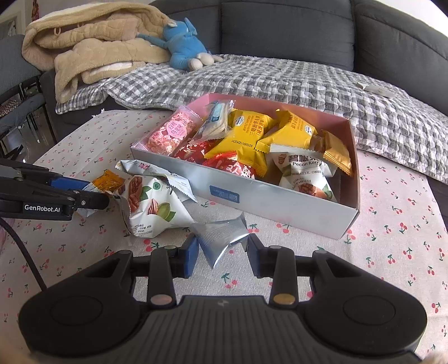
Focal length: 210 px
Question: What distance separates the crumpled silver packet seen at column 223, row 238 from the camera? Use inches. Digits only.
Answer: 5.2

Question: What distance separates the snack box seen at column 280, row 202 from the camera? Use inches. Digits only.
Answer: 7.1

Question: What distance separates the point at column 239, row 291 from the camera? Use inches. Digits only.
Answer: 5.9

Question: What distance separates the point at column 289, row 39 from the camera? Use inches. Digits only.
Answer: 24.0

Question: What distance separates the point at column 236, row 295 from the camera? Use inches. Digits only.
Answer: 5.8

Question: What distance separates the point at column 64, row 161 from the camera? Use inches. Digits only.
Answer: 12.7

